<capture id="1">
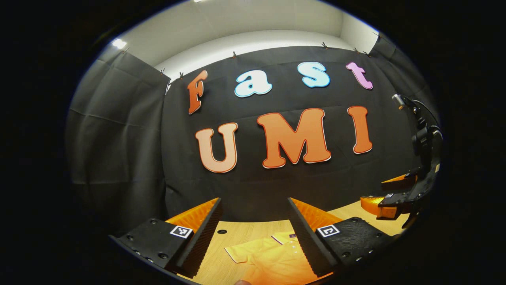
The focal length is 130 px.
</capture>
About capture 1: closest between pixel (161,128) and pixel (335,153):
pixel (335,153)
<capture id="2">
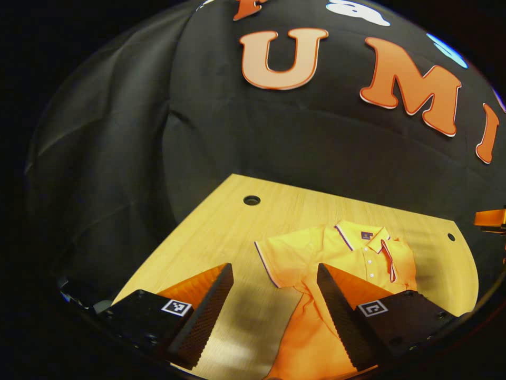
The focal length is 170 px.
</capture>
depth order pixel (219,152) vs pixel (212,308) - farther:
pixel (219,152)
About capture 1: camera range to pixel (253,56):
0.729 m
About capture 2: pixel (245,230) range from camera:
0.432 m
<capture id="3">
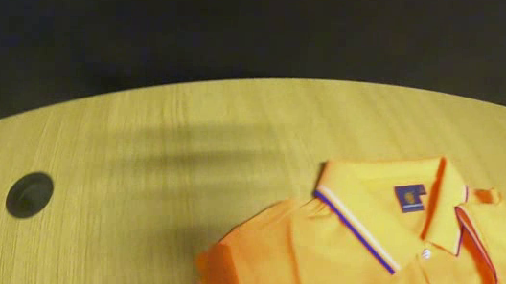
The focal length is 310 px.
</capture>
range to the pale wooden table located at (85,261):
0.195 m
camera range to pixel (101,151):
0.276 m
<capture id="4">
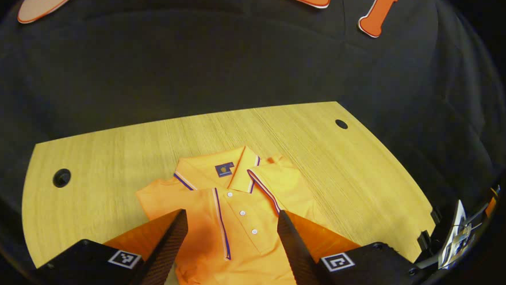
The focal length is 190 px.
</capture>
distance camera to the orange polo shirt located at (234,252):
0.244 m
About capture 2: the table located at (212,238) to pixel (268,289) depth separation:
0.126 m
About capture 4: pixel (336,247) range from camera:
0.087 m
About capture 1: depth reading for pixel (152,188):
0.621 m
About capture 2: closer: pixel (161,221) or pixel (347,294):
pixel (347,294)
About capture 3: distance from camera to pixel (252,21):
0.306 m
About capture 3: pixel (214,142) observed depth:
0.293 m
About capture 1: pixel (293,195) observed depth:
0.641 m
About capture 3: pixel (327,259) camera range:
0.204 m
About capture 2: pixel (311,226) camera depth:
0.434 m
